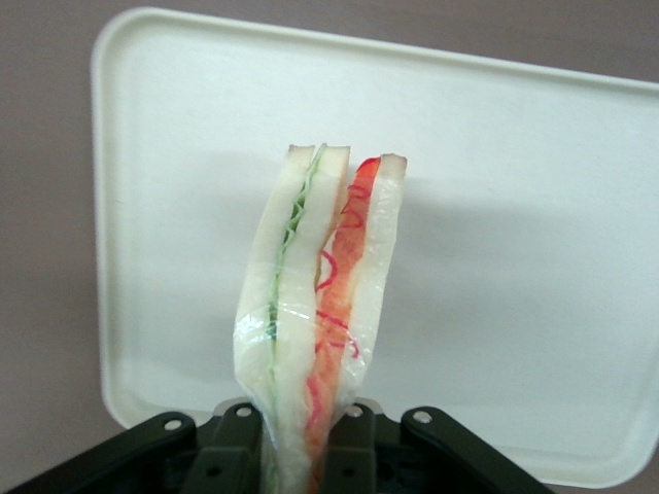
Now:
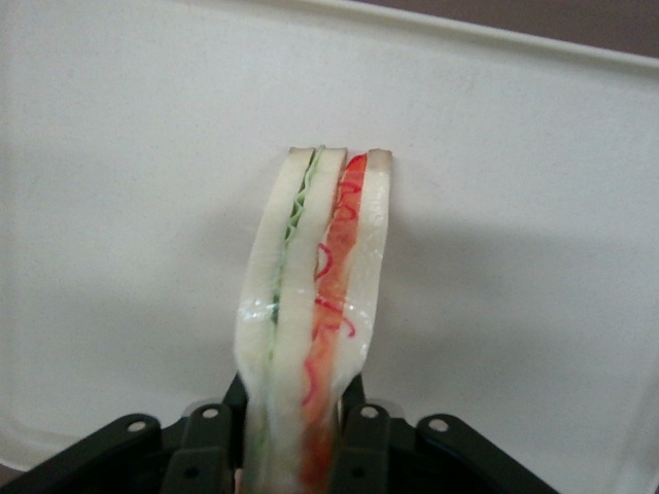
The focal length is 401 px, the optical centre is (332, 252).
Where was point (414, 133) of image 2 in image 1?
[473, 150]
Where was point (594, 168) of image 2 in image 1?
[615, 172]
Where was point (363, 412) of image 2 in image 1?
on the gripper
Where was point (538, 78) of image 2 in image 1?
[571, 103]
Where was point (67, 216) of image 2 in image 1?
[186, 229]
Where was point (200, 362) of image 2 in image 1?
hidden
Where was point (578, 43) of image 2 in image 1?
[603, 75]
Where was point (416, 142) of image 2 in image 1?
[474, 158]
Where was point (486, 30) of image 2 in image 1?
[530, 67]
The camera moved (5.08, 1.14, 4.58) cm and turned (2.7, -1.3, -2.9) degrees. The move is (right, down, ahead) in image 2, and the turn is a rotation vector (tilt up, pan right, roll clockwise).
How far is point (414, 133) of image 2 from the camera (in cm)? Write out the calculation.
In image 1: (473, 150)
Lens distortion: small
Corrected for the turn = (473, 150) rotated by (-2.7, 1.3, 2.9) degrees = (486, 177)
Shift in x = 486 - 414 = 72 px
Pixels from centre = 486 - 332 = 154 px
Depth = (focal length * move right - pixels from centre * move ahead) / shift = (401 * 5.08 - 154 * 4.58) / 72 = (2037.08 - 705.32) / 72 = 1331.76 / 72 = 18.5 cm
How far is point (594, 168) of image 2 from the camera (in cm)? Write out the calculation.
In image 1: (615, 172)
Lens distortion: small
Corrected for the turn = (615, 172) rotated by (-2.7, 1.3, 2.9) degrees = (630, 205)
Shift in y = 205 - 168 = 37 px
Pixels from centre = 205 - 252 = -47 px
Depth = (focal length * move down - pixels from centre * move ahead) / shift = (401 * 1.14 - (-47) * 4.58) / 37 = (457.14 - (-215.26)) / 37 = 672.4 / 37 = 18.2 cm
